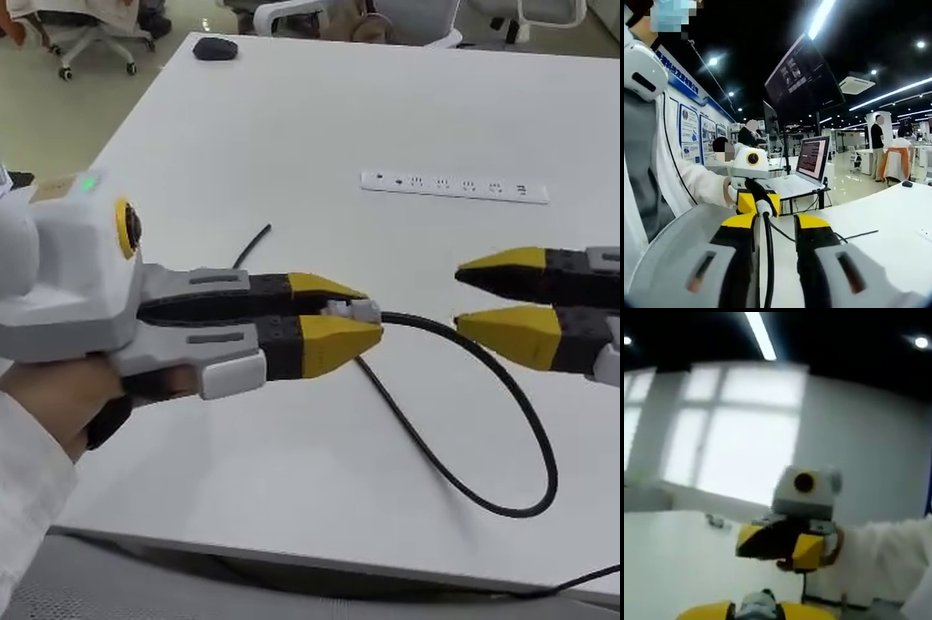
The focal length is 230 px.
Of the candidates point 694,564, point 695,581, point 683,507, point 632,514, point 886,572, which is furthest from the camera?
point 683,507

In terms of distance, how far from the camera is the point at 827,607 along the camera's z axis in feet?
6.892

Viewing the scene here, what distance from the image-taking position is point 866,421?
2467 millimetres

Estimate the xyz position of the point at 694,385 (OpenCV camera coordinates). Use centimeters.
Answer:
(-109.3, -113.7, 286.2)

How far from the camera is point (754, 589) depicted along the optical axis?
68.8cm

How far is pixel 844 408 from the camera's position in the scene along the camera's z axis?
2.523 m

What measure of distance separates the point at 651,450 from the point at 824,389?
237.3 cm

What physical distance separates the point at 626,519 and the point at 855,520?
213.4 centimetres

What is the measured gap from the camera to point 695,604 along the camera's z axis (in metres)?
0.488

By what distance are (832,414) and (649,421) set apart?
246.4 centimetres

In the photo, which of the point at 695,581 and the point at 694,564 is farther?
the point at 694,564

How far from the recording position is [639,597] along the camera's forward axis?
0.421 m

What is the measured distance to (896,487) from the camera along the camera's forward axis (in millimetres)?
2305

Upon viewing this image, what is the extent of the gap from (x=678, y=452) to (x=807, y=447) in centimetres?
160.6

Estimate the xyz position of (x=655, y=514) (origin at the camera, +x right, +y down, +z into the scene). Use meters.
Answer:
(-0.889, 0.335, 1.479)

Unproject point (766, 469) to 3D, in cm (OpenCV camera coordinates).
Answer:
(-12.6, 4.1, 256.1)

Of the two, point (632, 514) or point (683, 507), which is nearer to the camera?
point (632, 514)

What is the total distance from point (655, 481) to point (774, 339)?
237.1 centimetres

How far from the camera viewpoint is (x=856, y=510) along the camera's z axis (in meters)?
2.339

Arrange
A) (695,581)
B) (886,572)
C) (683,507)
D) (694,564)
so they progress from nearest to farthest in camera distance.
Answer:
(886,572), (695,581), (694,564), (683,507)

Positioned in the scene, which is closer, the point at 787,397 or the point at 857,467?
the point at 857,467

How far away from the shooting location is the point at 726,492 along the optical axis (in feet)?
8.505

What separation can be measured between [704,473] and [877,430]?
2081mm
